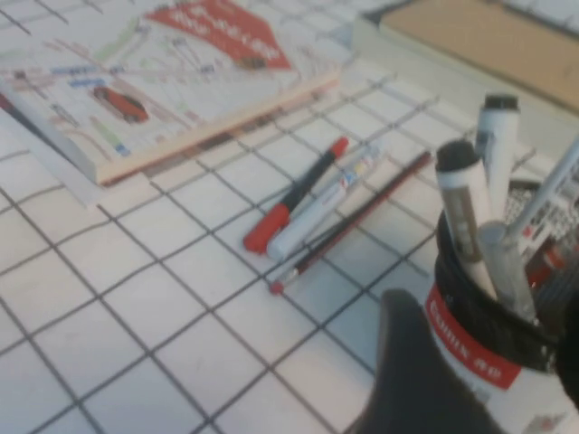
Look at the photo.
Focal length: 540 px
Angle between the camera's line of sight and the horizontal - 43 degrees
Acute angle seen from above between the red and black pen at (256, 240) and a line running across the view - 60 degrees
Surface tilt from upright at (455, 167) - 34 degrees
